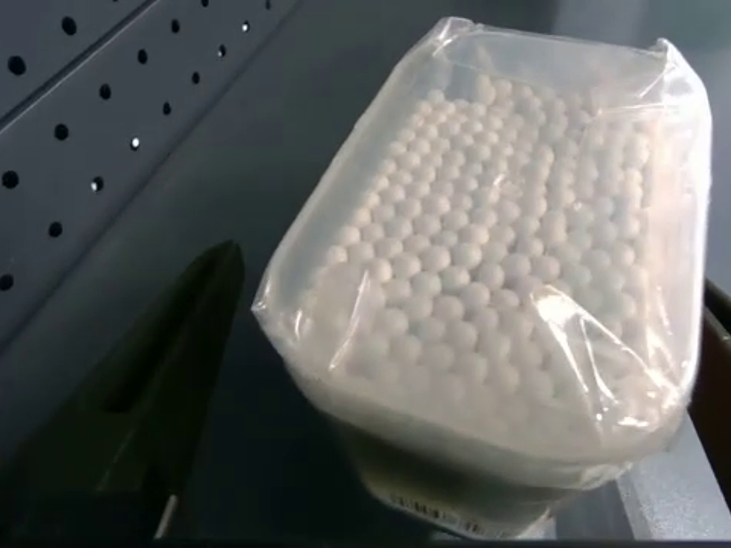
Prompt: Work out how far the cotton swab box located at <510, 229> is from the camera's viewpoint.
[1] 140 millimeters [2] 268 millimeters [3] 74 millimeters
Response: [3]

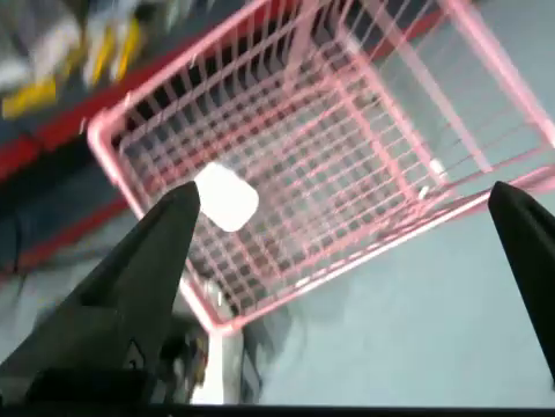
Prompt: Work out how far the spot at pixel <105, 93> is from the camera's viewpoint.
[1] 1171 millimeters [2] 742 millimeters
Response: [2]

